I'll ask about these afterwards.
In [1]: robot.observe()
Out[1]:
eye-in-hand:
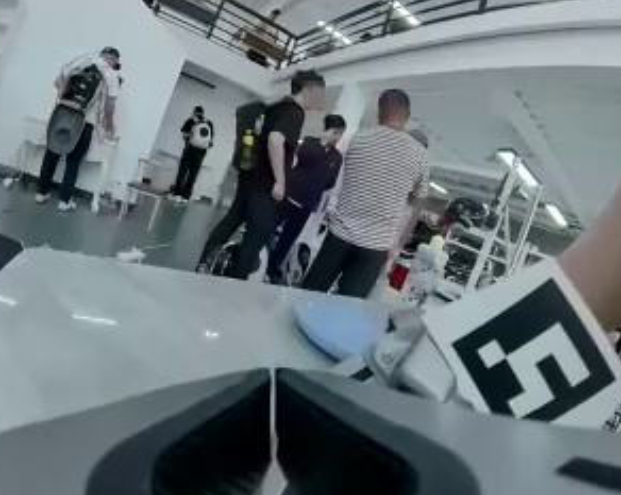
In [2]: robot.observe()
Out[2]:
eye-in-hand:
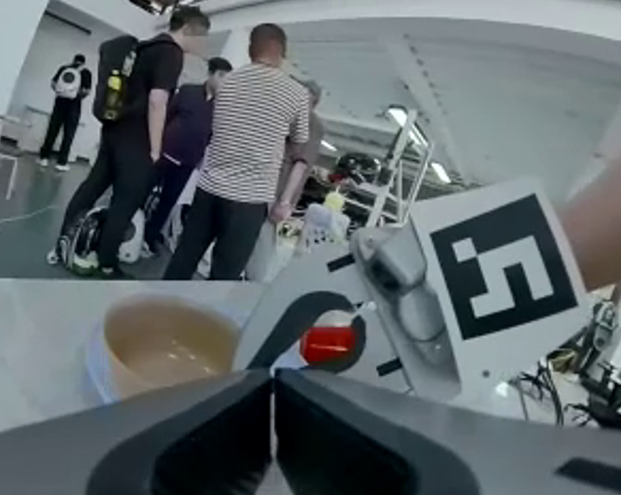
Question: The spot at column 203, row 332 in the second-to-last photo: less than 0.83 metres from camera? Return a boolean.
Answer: true

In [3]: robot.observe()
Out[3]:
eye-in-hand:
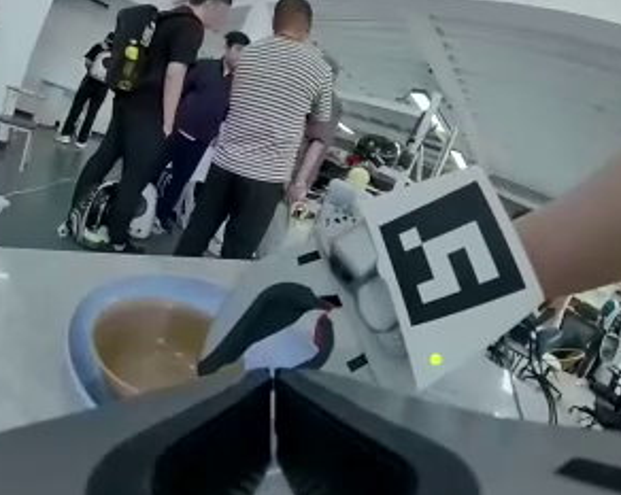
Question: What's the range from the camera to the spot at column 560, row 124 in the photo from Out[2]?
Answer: 2.77 metres

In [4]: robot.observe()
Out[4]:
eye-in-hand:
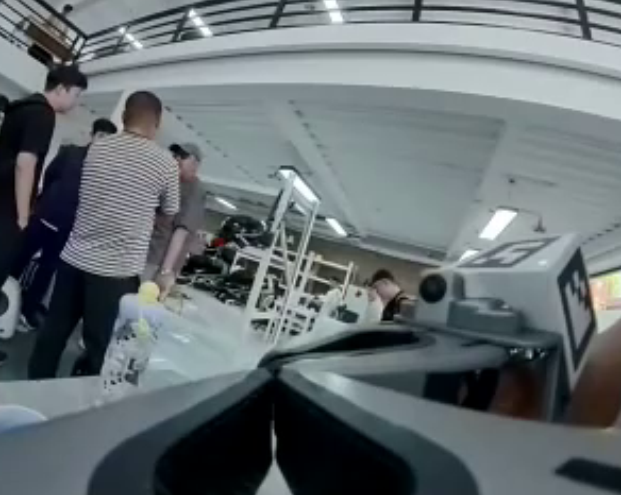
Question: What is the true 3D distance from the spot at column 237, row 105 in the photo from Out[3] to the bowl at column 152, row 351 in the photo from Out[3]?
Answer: 1.28 metres

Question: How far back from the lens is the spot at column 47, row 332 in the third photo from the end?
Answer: 0.27 metres

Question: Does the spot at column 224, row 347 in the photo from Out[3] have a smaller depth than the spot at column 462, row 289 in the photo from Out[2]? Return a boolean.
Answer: false

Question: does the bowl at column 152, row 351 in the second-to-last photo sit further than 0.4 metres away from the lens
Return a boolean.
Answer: false

